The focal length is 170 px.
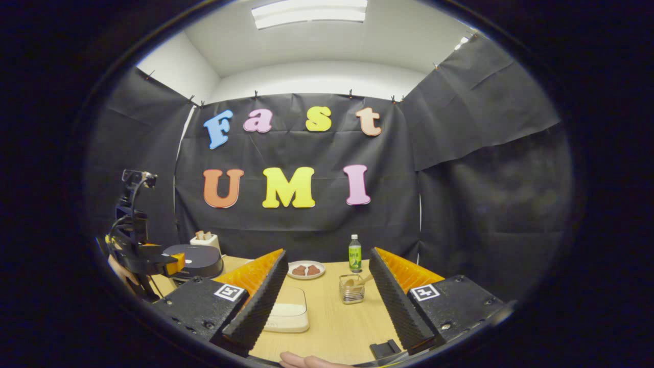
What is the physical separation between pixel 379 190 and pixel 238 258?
1062mm

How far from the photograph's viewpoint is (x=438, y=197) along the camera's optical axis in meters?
0.879

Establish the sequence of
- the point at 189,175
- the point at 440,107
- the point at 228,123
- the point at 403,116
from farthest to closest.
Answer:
the point at 403,116
the point at 228,123
the point at 189,175
the point at 440,107

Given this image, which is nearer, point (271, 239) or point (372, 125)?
point (271, 239)

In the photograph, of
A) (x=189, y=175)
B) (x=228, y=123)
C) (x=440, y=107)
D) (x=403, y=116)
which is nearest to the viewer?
(x=440, y=107)

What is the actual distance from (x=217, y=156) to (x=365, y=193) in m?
1.128

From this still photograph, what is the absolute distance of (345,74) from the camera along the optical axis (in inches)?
63.45

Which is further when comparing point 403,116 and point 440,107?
point 403,116

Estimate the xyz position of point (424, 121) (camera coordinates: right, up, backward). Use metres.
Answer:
(0.688, 0.531, -0.929)

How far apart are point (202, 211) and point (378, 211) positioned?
49.21 inches

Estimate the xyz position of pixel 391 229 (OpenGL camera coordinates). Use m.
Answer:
(0.441, -0.327, -1.047)

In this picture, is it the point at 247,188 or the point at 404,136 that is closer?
the point at 247,188

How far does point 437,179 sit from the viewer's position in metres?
0.897

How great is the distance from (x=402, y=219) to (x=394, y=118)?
92.3cm

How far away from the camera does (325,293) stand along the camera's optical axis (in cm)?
51.1

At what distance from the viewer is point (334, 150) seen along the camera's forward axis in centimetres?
115.0

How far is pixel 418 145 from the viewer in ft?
3.434

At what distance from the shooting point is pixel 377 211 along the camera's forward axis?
3.545 feet

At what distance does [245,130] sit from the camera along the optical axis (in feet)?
3.482

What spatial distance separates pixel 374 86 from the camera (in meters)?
1.564

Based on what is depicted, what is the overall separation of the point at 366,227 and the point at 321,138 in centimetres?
77.8

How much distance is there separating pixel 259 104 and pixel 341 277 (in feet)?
4.658

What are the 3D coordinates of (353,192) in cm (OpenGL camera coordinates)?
(17.3, -3.7, -109.8)
